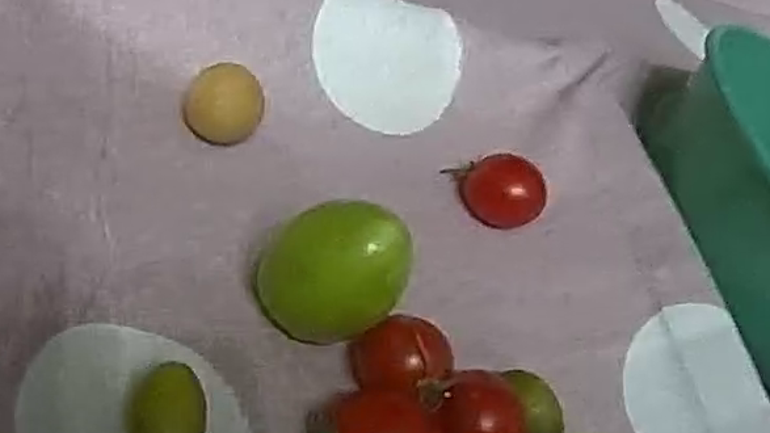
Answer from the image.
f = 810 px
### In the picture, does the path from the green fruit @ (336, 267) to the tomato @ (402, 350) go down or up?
down

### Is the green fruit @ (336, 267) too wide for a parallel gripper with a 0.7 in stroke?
yes

